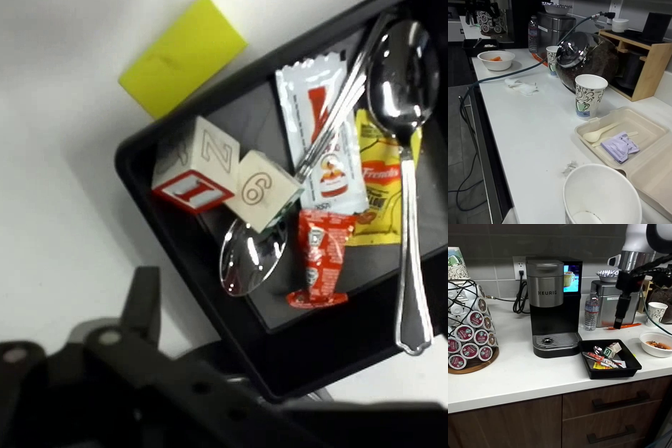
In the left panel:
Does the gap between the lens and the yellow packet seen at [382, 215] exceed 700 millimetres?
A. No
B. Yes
A.
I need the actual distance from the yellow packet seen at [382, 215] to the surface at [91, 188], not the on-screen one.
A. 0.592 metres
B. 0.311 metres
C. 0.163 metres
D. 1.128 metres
C.
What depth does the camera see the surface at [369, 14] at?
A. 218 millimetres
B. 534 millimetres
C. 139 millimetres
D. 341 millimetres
A.
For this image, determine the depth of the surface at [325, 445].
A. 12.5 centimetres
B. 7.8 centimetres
B.
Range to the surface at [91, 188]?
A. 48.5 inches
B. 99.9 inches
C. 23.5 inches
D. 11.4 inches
D.
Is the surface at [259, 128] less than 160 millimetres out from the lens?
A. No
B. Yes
A.
